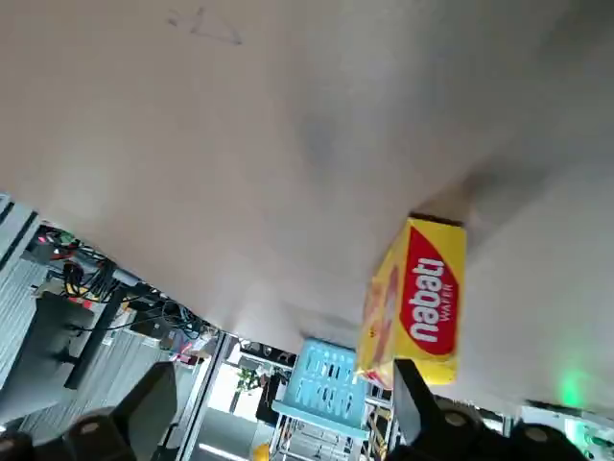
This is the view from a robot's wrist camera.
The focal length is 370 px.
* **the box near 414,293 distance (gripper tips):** 9 centimetres
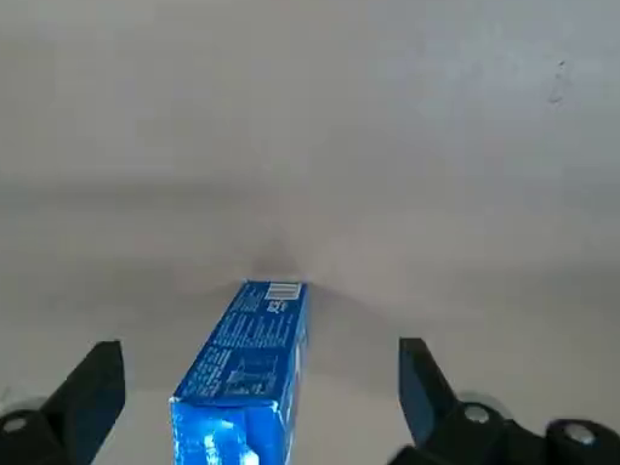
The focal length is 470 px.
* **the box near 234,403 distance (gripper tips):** 8 centimetres
